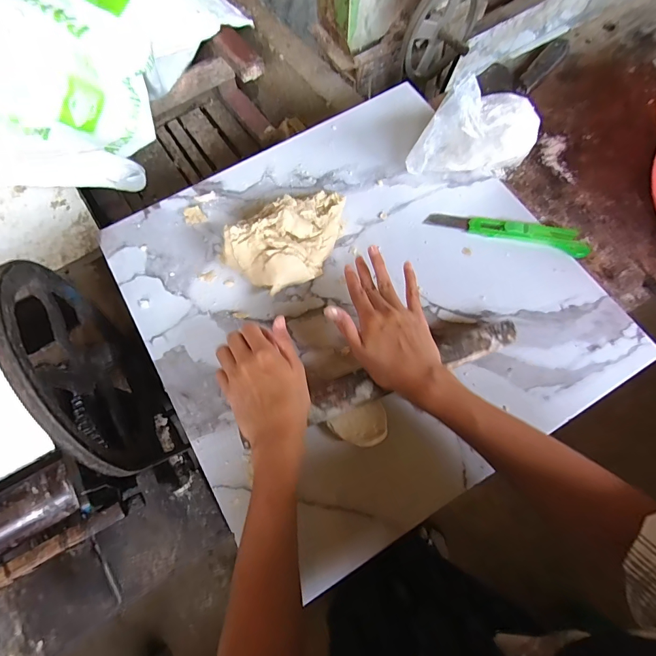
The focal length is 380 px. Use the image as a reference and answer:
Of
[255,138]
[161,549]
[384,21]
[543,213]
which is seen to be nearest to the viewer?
[543,213]

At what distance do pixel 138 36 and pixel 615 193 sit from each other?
86.1 cm

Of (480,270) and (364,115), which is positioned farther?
(364,115)

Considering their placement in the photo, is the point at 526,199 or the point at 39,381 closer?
the point at 39,381

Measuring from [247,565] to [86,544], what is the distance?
0.440m

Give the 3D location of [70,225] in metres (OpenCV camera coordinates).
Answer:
(-0.504, -0.202, 0.753)

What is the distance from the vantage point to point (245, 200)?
51.3 centimetres

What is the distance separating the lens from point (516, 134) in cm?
47.0

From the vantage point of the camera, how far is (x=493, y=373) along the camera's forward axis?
16.84 inches

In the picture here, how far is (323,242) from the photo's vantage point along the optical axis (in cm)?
44.7

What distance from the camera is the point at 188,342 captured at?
451mm

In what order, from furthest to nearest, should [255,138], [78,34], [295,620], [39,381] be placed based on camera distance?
[255,138] > [78,34] > [39,381] > [295,620]

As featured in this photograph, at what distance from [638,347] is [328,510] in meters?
0.386

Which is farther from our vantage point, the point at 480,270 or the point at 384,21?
the point at 384,21

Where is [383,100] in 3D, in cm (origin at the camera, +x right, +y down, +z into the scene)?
(8.1, -33.3, 56.4)

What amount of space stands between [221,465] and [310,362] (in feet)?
0.474

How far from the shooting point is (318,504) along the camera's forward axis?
38.7cm

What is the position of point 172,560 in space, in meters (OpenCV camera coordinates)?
(-0.230, 0.345, 0.569)

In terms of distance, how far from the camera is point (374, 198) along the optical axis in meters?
0.507

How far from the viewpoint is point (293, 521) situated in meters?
0.317

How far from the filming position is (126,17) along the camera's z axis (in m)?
0.702

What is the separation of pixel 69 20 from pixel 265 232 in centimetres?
63.4

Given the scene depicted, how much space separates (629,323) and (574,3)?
214.0 centimetres
